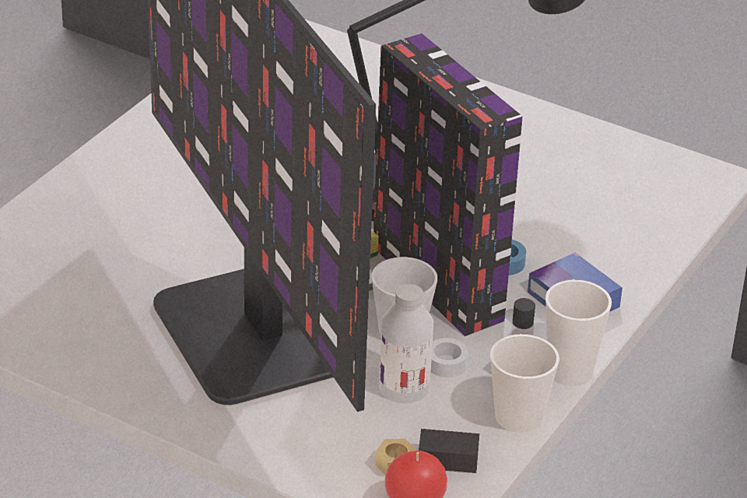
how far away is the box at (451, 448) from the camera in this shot about 228 centimetres
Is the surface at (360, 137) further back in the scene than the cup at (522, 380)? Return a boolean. false
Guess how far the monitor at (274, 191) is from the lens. about 225 centimetres
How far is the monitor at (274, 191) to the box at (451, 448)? about 34 centimetres
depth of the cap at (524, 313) about 247 centimetres
